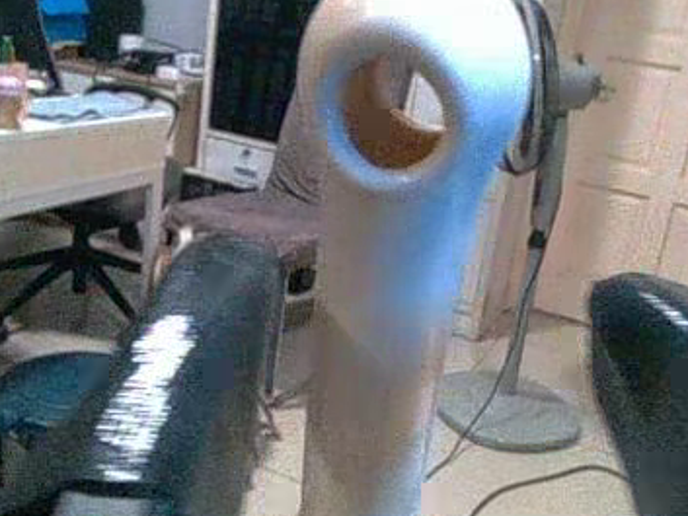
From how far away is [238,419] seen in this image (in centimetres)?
7.8

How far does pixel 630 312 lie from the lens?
3.56 inches

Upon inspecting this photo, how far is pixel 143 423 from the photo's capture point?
6.7 centimetres

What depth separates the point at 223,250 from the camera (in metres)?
0.087

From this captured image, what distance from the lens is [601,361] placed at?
100 millimetres

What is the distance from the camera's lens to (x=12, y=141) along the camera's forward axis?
1215mm

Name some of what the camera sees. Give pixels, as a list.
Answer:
- grip (390,117)

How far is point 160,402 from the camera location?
68 millimetres
